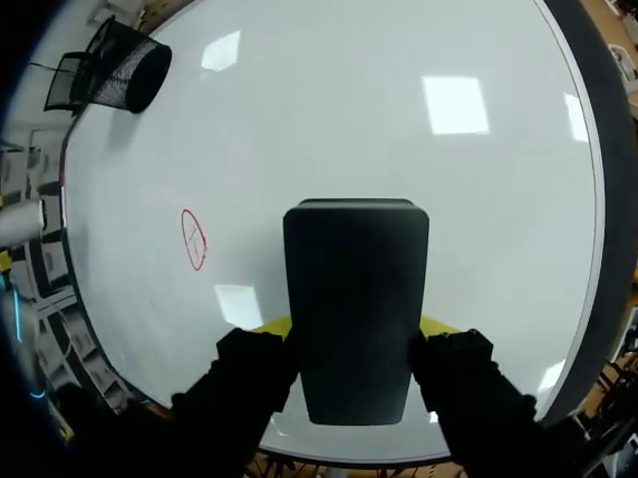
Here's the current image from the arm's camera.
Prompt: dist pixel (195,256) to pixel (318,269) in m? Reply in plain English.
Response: Pixel (195,256) and pixel (318,269) are 0.144 metres apart.

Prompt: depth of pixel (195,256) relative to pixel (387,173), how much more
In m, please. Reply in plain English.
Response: The front-to-back separation from pixel (387,173) back to pixel (195,256) is 0.049 metres.

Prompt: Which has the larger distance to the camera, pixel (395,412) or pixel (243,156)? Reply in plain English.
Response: Comparing pixel (395,412) with pixel (243,156), the object at greater depth is pixel (243,156).

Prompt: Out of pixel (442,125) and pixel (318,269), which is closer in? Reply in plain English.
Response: Looking at pixel (442,125) and pixel (318,269), the camera sits closer to pixel (318,269).

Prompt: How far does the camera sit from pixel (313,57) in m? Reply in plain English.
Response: Along the camera's viewing axis, pixel (313,57) is 0.123 metres out.

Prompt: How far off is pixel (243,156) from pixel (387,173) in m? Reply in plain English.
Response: Taking depth into account, pixel (387,173) and pixel (243,156) are 0.095 metres apart.

